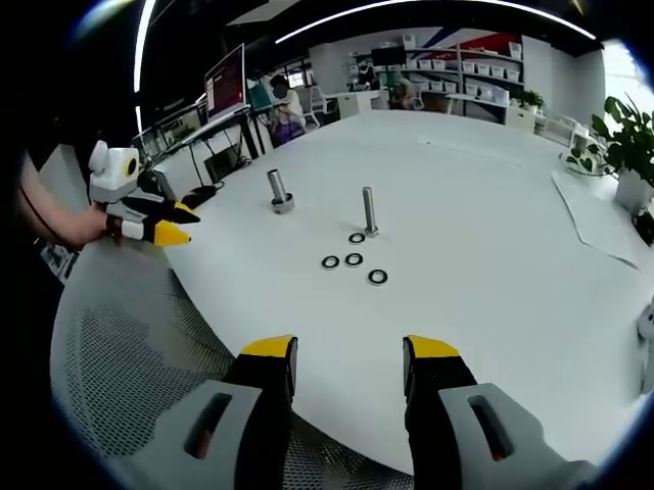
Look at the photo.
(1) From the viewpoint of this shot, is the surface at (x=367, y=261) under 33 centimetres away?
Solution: yes
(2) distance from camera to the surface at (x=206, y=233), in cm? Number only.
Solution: 34
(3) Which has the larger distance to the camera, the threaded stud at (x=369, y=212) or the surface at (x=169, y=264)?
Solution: surface at (x=169, y=264)
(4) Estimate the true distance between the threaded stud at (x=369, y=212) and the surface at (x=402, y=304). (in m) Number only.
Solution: 0.11
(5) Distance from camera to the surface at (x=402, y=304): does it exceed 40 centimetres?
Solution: no
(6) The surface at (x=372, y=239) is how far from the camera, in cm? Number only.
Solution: 25
